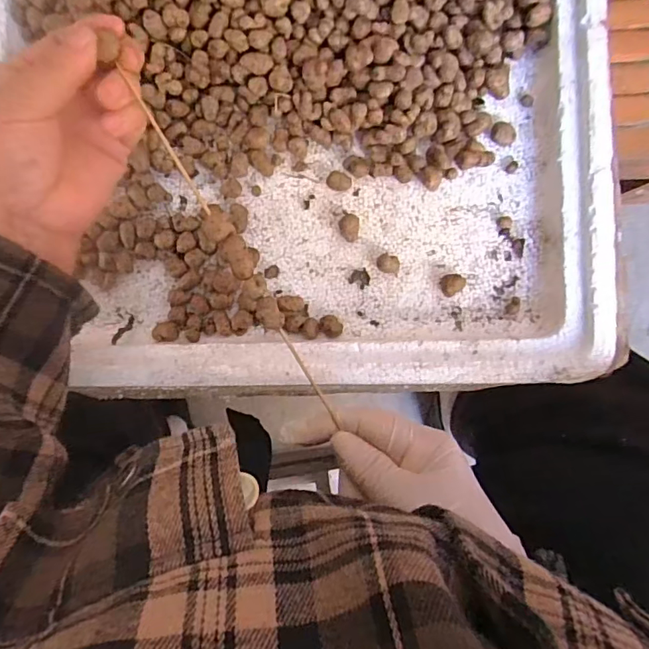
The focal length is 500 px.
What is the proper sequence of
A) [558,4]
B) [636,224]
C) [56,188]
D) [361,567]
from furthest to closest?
1. [636,224]
2. [558,4]
3. [56,188]
4. [361,567]

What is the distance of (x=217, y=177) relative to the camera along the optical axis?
37.1 cm

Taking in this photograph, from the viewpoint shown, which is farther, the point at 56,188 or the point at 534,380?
the point at 534,380

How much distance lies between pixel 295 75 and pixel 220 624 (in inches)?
13.03

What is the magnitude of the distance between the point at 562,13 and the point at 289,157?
0.673ft

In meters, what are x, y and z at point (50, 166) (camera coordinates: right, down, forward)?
(-0.133, -0.077, 0.237)

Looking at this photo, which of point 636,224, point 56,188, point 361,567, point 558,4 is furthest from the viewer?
point 636,224

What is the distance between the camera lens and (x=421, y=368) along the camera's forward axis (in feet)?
1.116

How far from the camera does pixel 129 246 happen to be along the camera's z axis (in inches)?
14.60

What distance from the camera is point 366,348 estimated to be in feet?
1.147

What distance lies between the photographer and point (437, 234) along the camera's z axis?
1.208 feet

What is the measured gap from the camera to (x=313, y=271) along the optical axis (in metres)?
0.374

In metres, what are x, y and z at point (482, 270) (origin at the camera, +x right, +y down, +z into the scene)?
(0.114, -0.040, 0.368)

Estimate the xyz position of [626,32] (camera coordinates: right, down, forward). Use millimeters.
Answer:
(225, -219, 378)

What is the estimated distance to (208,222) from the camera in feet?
1.214

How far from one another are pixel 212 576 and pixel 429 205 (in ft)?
0.950

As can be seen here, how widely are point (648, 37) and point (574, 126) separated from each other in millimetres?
127

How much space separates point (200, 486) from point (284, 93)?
278mm

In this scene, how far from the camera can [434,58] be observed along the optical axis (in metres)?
0.346

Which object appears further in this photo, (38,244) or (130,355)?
(130,355)

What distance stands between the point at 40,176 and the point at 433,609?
240 mm

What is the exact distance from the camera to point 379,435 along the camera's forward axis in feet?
0.871

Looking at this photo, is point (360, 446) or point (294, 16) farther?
point (294, 16)
